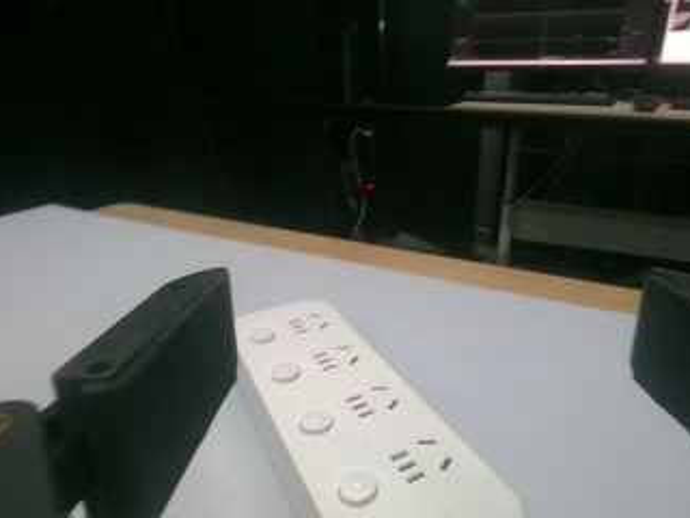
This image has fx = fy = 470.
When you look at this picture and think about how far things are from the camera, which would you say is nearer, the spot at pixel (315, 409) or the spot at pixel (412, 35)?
The spot at pixel (315, 409)
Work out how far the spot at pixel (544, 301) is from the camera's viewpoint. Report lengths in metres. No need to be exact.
Approx. 0.38m
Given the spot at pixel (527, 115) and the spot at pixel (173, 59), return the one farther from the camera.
The spot at pixel (173, 59)
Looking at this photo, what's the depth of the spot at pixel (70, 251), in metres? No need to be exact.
Approx. 0.51m
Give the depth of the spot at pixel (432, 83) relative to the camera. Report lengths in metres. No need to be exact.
Approx. 1.99m
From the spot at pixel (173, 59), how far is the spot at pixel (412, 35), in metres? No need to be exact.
Approx. 1.00m
